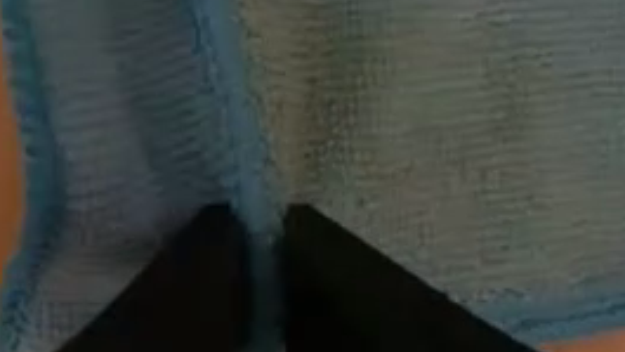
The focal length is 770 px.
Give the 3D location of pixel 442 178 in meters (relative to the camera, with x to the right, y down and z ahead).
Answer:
(0.020, 0.000, 0.126)

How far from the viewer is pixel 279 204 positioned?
11.6cm

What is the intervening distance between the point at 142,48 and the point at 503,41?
2.34 inches

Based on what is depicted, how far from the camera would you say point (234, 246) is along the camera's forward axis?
0.314 feet

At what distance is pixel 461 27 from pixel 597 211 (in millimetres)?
39

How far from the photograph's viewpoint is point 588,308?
13.7 cm

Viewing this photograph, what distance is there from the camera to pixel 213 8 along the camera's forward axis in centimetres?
11.0

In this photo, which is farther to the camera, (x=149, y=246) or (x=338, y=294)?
(x=149, y=246)

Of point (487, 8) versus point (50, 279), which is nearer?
point (50, 279)

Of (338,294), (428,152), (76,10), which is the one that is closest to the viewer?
(338,294)

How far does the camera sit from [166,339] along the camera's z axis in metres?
0.066

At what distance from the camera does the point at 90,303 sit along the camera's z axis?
106 millimetres

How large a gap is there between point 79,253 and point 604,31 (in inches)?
3.71

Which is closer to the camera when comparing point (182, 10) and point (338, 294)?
point (338, 294)

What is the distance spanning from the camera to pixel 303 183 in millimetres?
118

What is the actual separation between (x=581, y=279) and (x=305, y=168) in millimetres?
52

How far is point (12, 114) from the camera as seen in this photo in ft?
0.348

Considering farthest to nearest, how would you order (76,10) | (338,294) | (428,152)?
(428,152), (76,10), (338,294)

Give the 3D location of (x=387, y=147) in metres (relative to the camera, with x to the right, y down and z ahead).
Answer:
(0.011, -0.005, 0.123)

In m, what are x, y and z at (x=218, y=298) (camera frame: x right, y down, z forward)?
(-0.009, 0.012, 0.076)

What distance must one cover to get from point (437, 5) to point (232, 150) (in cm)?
4.1

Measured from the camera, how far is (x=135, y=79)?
0.106 meters
